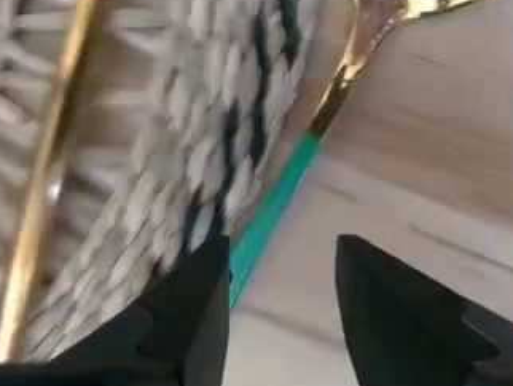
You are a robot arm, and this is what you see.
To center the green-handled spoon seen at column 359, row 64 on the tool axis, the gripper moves 16 millimetres right and 37 millimetres up.
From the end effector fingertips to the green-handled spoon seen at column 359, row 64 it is 43 millimetres.
